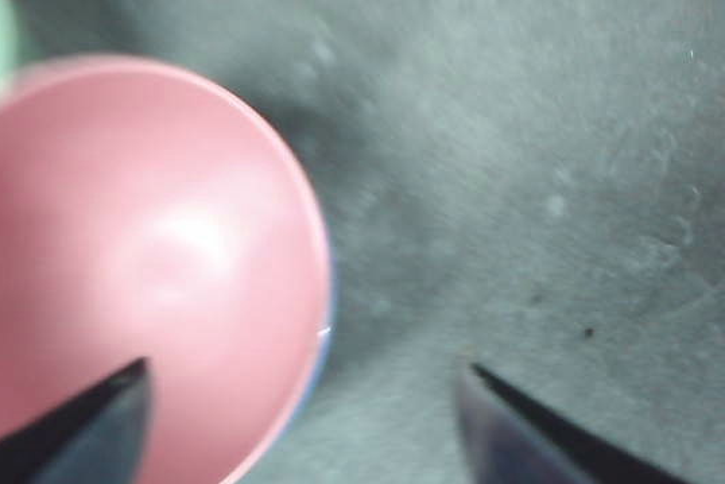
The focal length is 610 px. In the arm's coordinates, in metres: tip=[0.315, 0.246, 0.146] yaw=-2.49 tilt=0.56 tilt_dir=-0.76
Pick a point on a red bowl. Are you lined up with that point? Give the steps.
Red bowl: at (119, 216)
Where the gripper would land: (331, 369)
Gap right in the image ≈ -0.086 m
Gap up in the image ≈ 0.062 m
Image right, in the arm's axes = (cos(yaw), sin(yaw)) = (cos(-2.49), sin(-2.49)) = (-0.795, -0.606)
Image up, in the arm's axes = (-sin(yaw), cos(yaw)) = (0.606, -0.795)
Move = gap right × image right + gap up × image up = -0.086 × (-0.795, -0.606) + 0.062 × (0.606, -0.795) = (0.106, 0.003) m
New position = tip + move = (0.315, 0.246) + (0.106, 0.003) = (0.421, 0.249) m
Length of the move = √(0.106² + 0.003²) = 0.106 m
Lined up (within 0.02 m)? 0.106 ≥ 0.02, so no
